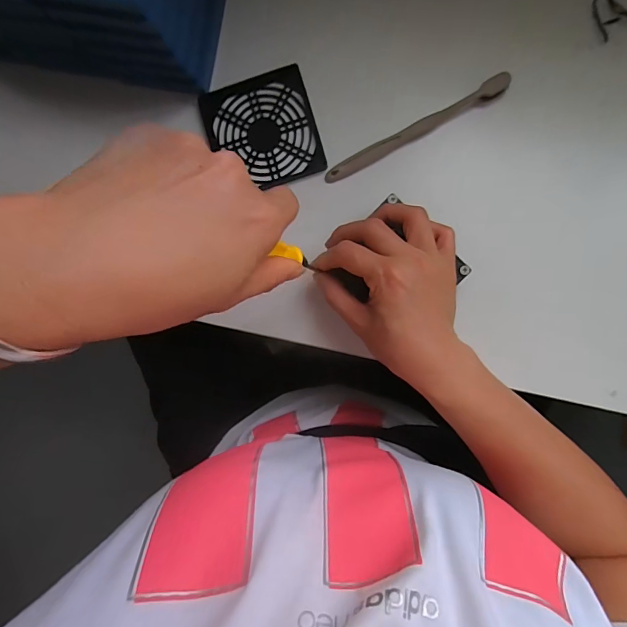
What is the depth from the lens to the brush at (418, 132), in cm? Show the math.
Edge pixels: (326, 181), (511, 78)
Actual size across the line of sight ~ 18.6 cm
Apparent size = sqrt((511 - 326)**2 + (181 - 78)**2) = 212 px
Focal length ~ 410 px
Distance = focal length * actual size / apparent size = 410 * 18.6 / 212 = 36.0 cm
